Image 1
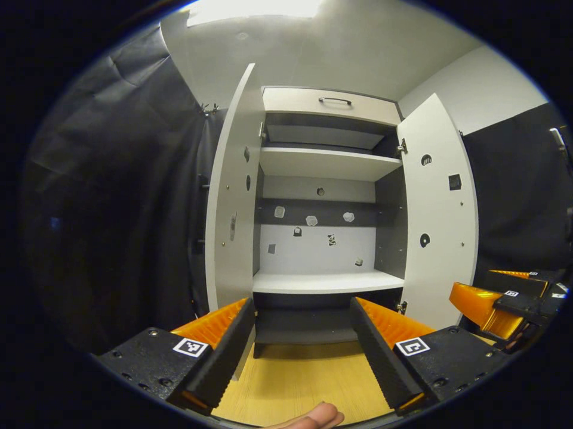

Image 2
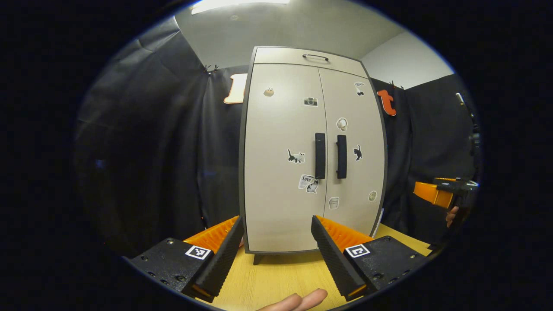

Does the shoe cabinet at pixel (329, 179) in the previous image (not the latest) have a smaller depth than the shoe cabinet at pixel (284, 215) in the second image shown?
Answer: no
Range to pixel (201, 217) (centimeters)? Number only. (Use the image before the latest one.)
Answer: 91.5
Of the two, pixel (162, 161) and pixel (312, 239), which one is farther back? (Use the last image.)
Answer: pixel (162, 161)
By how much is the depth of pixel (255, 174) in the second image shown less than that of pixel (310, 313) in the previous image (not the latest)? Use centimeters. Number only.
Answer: 33.5
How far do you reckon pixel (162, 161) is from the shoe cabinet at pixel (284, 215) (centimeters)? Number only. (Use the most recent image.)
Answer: 58.1
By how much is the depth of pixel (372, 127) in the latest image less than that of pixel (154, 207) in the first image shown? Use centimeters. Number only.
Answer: 23.3
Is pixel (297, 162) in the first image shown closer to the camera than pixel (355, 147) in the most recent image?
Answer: no
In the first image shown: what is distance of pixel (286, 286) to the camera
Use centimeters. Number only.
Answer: 51.6
